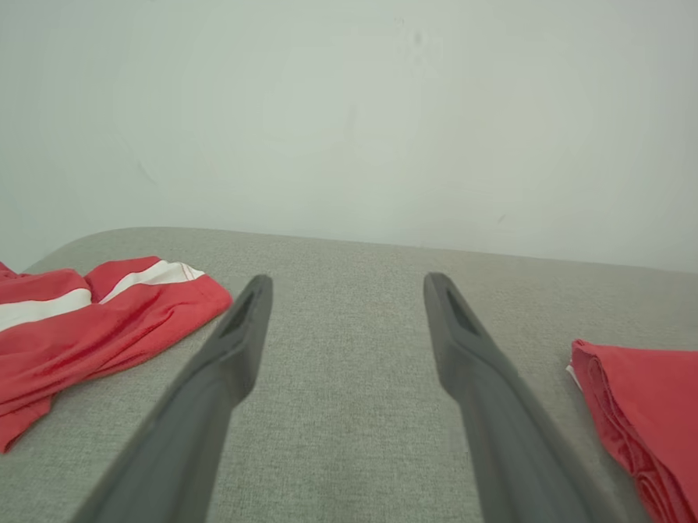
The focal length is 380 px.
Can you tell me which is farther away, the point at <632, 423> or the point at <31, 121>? The farther one is the point at <31, 121>.
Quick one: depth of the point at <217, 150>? Approximately 58.1 cm.
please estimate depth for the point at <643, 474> 19.2 cm, roughly.
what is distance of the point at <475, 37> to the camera 52.5 cm from the camera.
